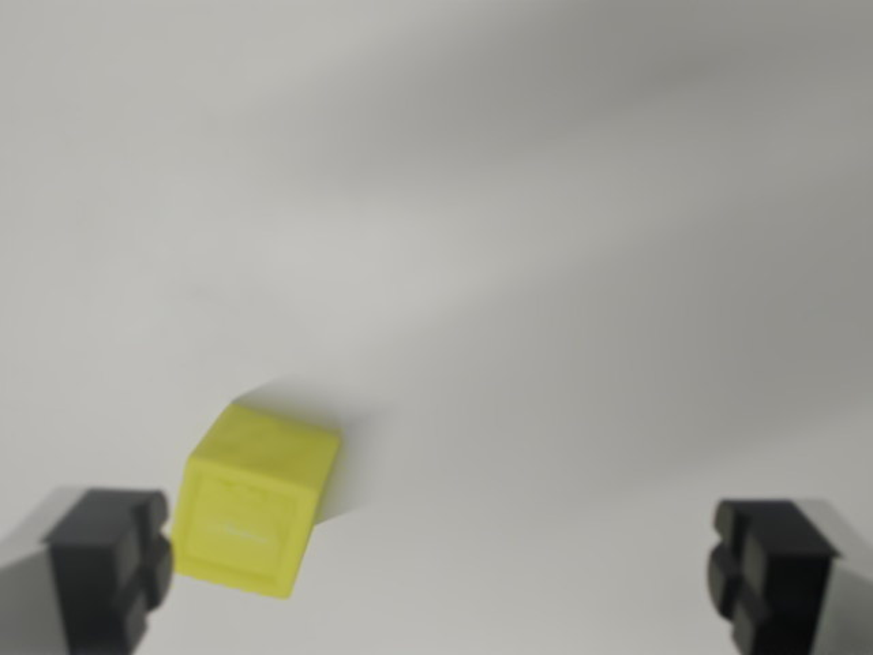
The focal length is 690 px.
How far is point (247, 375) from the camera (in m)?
0.33
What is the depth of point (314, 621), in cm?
36.5
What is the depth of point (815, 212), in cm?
29.7
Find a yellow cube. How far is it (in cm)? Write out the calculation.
Position in the image: (259, 470)
Endpoints: (229, 585), (273, 415)
Size in the image = sqrt((273 - 229)**2 + (585 - 415)**2) = 176 px
Real size ~ 7.5 cm
Depth = focal length * real size / size in the image = 690 * 7.5 / 176 = 29.4 cm
